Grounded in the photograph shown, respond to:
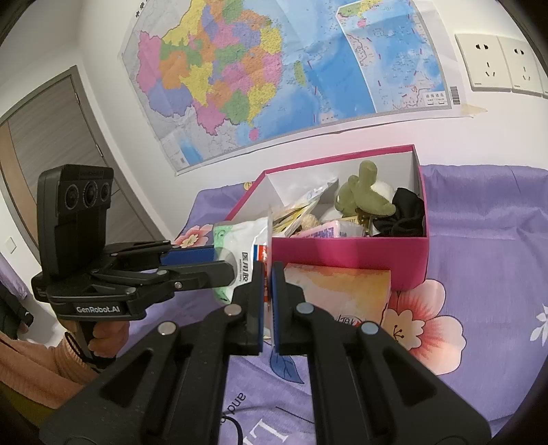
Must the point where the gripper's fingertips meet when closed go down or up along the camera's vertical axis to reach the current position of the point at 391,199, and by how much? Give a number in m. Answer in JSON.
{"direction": "up", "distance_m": 0.059}

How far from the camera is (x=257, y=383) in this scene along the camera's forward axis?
7.00 inches

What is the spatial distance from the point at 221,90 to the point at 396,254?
18.14 inches

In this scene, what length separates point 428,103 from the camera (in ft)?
0.670

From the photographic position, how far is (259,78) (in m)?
0.342

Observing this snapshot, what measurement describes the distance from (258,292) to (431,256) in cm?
24.0

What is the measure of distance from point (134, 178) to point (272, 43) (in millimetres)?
1351

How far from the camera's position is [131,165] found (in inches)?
44.90

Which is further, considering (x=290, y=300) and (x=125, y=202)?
(x=125, y=202)

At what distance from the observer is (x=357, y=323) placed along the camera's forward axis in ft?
0.481

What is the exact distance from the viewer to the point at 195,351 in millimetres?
53

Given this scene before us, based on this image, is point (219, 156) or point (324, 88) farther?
point (219, 156)

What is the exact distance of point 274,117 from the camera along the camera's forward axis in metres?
0.389

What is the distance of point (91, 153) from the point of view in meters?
1.004

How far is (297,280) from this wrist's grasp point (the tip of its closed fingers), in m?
0.098

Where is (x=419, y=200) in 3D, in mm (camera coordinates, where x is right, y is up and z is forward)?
(172, 19, 192)

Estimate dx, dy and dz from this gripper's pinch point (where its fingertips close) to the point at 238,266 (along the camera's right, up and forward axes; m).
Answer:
(-0.020, 0.002, 0.014)

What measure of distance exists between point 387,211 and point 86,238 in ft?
0.966

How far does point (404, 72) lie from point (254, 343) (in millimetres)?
345

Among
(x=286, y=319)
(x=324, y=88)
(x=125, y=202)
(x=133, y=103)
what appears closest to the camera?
(x=286, y=319)

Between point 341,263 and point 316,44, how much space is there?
319 mm

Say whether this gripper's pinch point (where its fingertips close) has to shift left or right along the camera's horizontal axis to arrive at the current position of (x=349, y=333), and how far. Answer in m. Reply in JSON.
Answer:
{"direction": "right", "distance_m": 0.029}

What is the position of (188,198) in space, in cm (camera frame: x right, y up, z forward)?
(-33.8, 8.1, 87.8)

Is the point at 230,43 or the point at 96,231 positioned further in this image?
the point at 230,43

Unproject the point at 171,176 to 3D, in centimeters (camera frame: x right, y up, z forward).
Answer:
(-41.8, 17.9, 85.2)

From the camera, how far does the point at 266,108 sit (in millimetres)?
383

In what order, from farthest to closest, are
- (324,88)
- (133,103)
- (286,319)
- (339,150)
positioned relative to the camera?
(133,103), (339,150), (324,88), (286,319)
